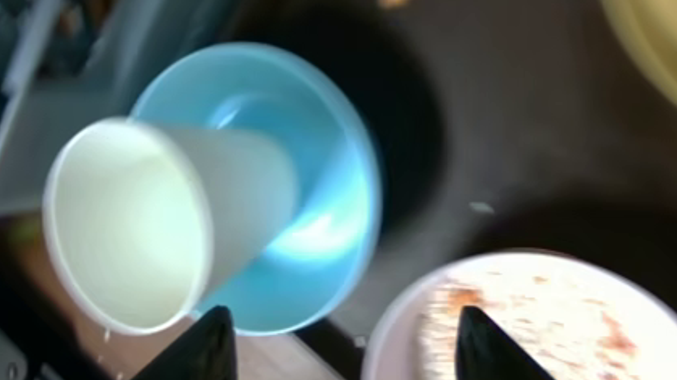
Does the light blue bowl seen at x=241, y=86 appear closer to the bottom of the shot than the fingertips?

nope

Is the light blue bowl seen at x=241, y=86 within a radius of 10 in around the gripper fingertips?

yep

